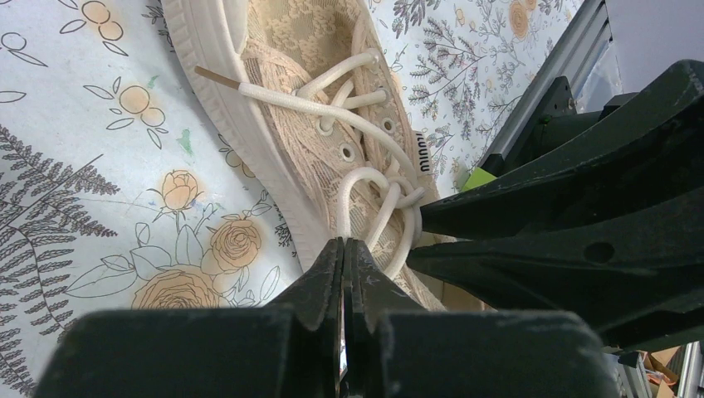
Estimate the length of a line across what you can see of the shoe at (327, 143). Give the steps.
Real size ≈ 8.1 cm
Opposite edges: (255, 175), (403, 110)
Size in pixels = √((403 − 255)² + (175 − 110)²) = 162 px
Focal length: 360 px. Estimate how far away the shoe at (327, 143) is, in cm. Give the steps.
Depth = focal length × real size ÷ size in pixels = 360 × 8.1 ÷ 162 = 18.0 cm
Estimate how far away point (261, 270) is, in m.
0.198
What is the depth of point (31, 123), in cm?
13.7
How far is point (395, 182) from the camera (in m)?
0.161
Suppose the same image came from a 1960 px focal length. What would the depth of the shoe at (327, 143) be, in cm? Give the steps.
Depth = focal length × real size ÷ size in pixels = 1960 × 8.1 ÷ 162 = 98.0 cm
